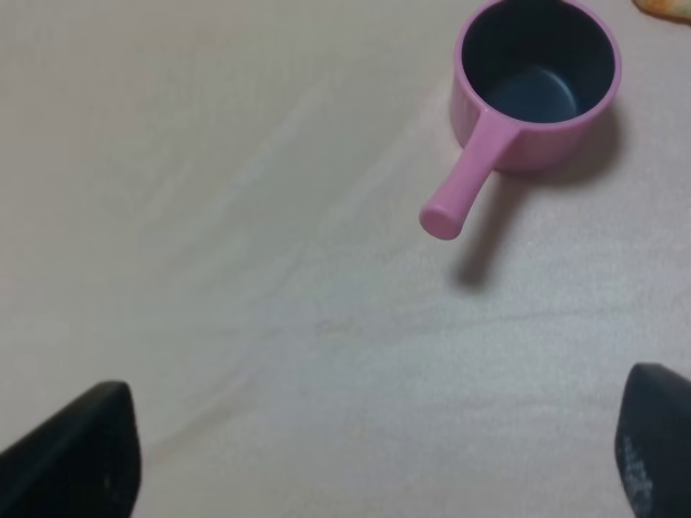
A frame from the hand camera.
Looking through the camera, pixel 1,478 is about 0.08 m away.
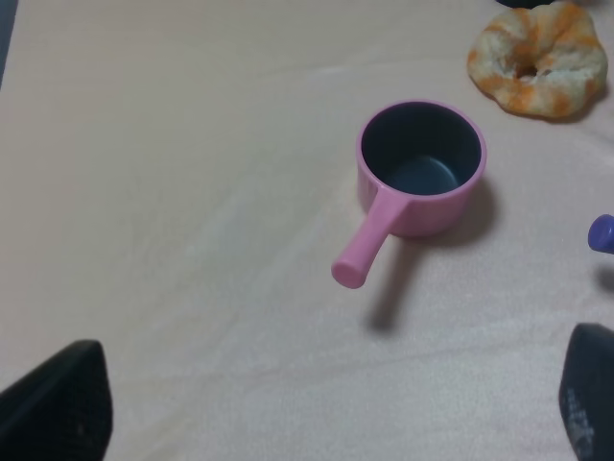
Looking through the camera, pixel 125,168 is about 0.45 m away.
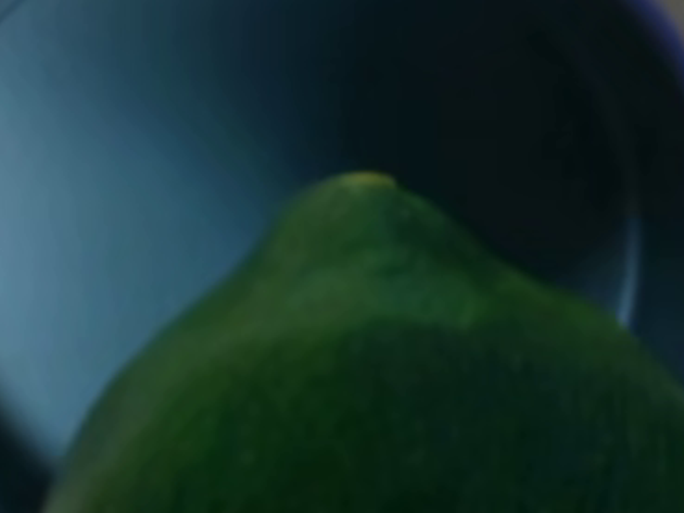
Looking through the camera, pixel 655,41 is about 0.17 m away.
